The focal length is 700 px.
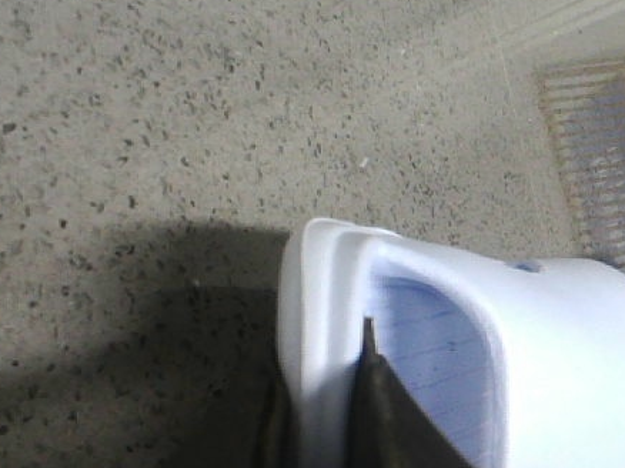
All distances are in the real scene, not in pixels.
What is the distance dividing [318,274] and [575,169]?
0.342m

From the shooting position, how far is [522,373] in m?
0.161

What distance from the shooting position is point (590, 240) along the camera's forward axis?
415 mm

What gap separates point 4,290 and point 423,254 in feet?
0.284

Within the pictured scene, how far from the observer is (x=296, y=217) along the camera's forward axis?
206 millimetres

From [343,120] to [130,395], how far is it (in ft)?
0.416

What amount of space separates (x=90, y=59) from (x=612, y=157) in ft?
1.427

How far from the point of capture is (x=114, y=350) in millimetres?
148

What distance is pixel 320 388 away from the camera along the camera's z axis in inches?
4.54

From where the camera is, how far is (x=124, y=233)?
158 millimetres

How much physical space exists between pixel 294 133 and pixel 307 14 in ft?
0.161

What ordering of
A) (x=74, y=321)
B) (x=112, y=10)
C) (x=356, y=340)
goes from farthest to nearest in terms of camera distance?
1. (x=112, y=10)
2. (x=74, y=321)
3. (x=356, y=340)

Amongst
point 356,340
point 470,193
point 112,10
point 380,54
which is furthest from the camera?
point 470,193

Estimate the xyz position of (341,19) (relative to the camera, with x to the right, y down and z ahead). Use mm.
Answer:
(11, -78, 256)

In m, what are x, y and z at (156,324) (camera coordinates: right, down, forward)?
(-0.035, 0.020, 0.157)

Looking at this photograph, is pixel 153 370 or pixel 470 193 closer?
pixel 153 370

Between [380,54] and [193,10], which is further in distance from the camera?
[380,54]

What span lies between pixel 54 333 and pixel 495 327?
95 millimetres

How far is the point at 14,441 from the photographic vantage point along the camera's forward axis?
12.7cm

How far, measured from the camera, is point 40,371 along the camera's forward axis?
0.441ft

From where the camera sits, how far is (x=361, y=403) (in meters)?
0.106

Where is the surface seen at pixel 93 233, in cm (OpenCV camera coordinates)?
(-4.7, 0.0, 15.1)

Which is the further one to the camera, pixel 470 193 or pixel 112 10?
pixel 470 193
